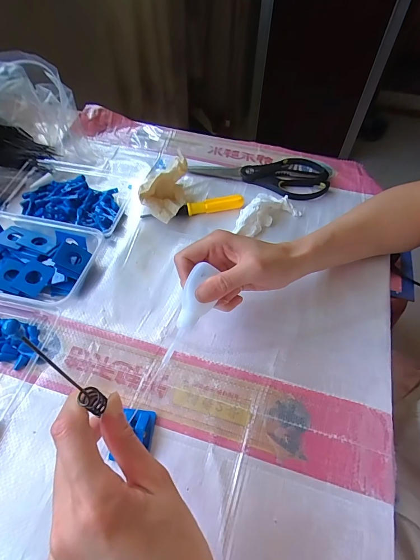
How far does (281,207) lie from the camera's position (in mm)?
466

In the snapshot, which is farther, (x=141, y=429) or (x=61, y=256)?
(x=61, y=256)

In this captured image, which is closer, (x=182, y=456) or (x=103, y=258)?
(x=182, y=456)

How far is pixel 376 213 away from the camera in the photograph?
1.293 ft

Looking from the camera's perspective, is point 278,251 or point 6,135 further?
point 6,135

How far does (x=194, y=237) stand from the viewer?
448mm

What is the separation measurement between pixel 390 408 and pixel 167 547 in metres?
0.25

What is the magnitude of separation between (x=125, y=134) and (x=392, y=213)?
457 millimetres

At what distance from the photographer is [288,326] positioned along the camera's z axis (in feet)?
1.20

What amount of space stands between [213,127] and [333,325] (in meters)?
2.40

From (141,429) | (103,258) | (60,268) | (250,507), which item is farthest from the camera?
(103,258)

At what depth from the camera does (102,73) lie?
1.36m

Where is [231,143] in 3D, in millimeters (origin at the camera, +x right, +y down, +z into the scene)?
(38, -244, 582)

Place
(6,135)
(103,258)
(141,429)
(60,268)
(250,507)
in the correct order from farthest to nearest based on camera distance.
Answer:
(6,135) → (103,258) → (60,268) → (141,429) → (250,507)

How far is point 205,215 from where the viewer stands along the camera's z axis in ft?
1.52

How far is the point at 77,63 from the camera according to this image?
52.44 inches

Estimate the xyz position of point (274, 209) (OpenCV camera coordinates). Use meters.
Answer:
(0.092, -0.101, 0.464)

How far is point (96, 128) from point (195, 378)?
48.8cm

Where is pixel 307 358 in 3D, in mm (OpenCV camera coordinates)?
(104, 83, 344)

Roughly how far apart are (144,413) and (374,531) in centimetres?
21.3

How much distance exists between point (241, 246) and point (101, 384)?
0.20m

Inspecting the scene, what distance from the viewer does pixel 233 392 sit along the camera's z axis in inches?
12.68

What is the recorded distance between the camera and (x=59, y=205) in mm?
454
